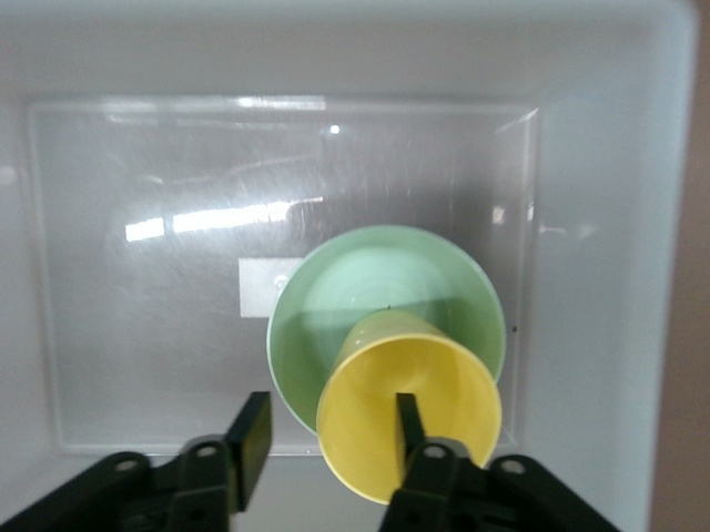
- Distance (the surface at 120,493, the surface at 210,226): 18 cm
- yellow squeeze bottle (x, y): not in frame
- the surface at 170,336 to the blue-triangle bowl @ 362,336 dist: blue-triangle bowl not visible
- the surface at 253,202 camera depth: 25 cm
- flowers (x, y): not visible
